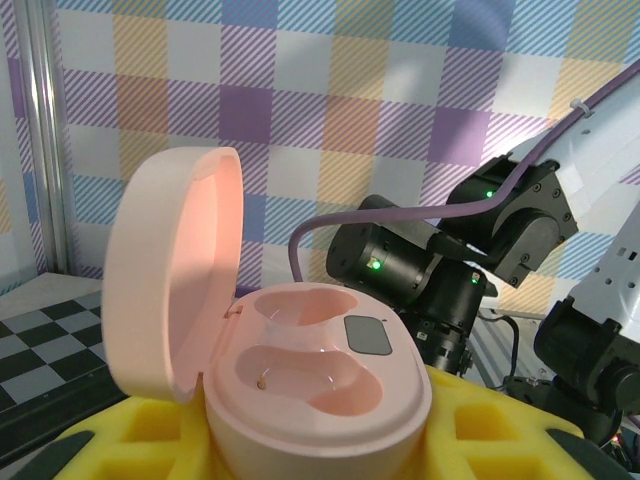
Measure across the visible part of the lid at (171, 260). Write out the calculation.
True size: about 3.9 cm
Endpoints: (155, 397), (186, 148)
Size in pixels = sqrt((186 - 155)^2 + (397 - 148)^2) = 251 px
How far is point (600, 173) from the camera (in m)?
0.281
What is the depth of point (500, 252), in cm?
26.9
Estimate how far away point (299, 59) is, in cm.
61.9
